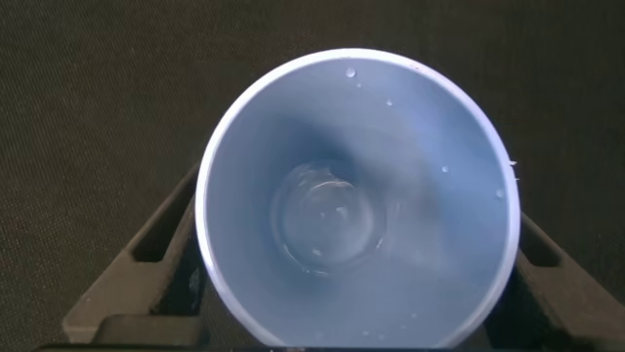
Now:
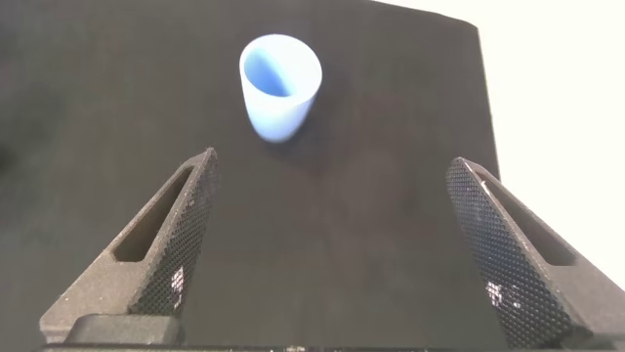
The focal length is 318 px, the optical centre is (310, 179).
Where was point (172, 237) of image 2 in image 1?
on the gripper
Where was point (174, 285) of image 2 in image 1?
on the gripper
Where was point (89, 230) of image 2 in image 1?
out of view
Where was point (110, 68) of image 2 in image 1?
out of view
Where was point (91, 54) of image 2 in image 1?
out of view
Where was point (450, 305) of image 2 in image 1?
out of view
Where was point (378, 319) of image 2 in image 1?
out of view
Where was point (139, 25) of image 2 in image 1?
out of view
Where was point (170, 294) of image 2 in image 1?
on the gripper
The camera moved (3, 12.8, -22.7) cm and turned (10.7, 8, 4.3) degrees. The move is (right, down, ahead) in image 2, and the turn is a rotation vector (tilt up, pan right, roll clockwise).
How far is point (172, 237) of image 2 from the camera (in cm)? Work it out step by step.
Same point in image 1: it moves with the camera, so can't triangulate
Depth ≈ 8.7 cm
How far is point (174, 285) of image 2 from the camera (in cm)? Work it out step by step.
Same point in image 1: it moves with the camera, so can't triangulate
Depth ≈ 8.7 cm
